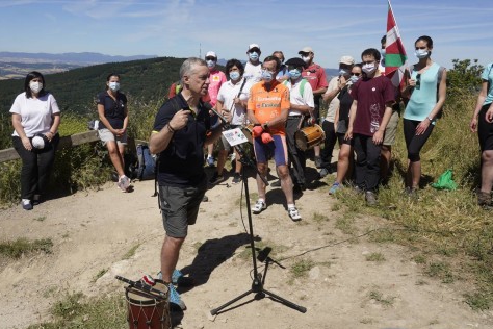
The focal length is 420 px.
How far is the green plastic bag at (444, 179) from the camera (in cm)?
592.6
